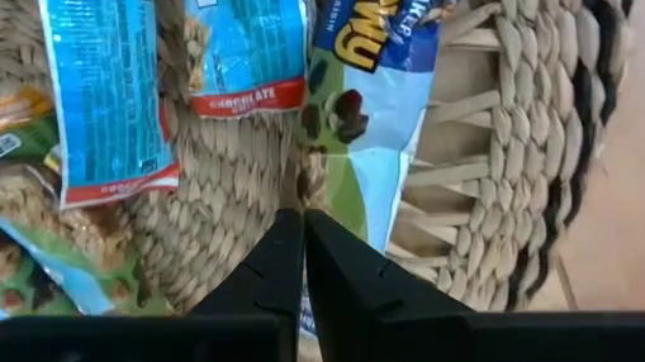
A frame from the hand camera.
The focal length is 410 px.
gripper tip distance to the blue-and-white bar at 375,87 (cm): 4.0
